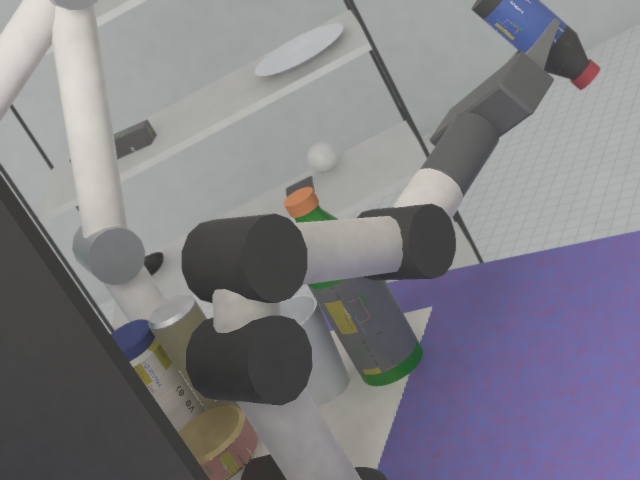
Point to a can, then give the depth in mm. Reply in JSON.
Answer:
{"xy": [220, 441], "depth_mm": 1068}

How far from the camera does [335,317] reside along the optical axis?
41.51 inches

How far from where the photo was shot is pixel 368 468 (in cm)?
92.3

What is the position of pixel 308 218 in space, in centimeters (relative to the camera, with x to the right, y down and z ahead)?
(-1.0, -1.9, 102.4)

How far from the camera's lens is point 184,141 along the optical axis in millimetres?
2204

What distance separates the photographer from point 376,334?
1.056 metres

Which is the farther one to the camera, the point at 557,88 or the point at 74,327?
the point at 557,88

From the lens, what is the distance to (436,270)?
0.981 m

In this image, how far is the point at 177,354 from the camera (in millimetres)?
1122

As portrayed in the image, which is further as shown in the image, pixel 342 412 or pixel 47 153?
pixel 47 153

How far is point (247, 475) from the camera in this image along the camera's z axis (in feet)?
3.440

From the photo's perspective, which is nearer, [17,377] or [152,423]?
[152,423]

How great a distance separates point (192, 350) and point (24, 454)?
0.621 feet

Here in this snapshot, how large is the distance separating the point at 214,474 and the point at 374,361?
18.4cm

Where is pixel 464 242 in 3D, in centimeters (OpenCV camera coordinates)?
(32.7, 0.6, 256.1)

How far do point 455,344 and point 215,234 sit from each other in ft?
1.130

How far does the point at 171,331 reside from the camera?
1109 mm

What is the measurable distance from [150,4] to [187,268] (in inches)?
119.85
